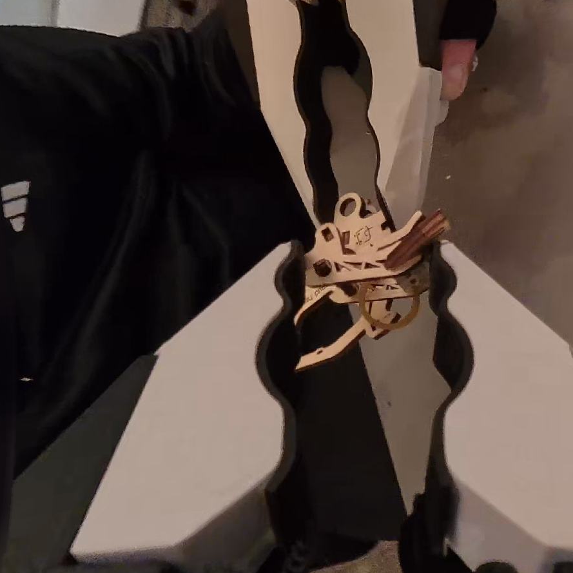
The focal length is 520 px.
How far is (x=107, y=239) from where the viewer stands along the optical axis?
40.6 centimetres

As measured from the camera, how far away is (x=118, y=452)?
0.078 metres

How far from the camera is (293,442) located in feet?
0.251

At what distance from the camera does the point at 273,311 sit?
10.4 centimetres

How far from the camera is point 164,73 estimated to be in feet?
1.461

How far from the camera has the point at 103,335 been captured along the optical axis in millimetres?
369

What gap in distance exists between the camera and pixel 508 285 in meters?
0.248

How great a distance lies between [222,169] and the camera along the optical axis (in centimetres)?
46.7
